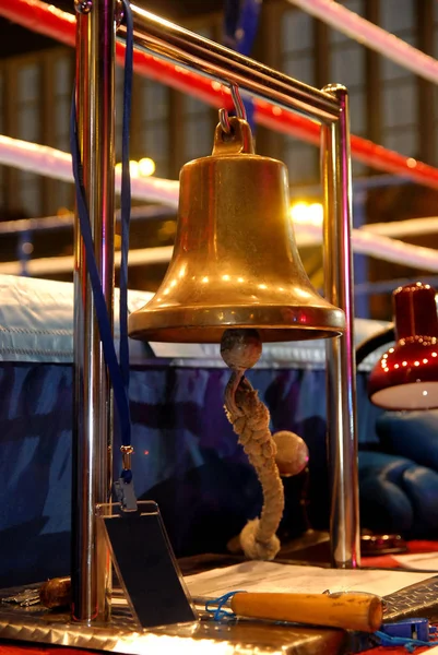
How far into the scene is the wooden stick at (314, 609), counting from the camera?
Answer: ~1.204m.
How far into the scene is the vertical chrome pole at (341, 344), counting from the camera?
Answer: ~1.643m.
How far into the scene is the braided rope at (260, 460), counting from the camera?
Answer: ~1.494m.
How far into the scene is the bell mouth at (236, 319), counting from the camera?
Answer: ~1.230m.
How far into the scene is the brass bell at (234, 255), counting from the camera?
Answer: ~1.314m.
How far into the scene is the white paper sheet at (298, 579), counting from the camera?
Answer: ~1.457m.
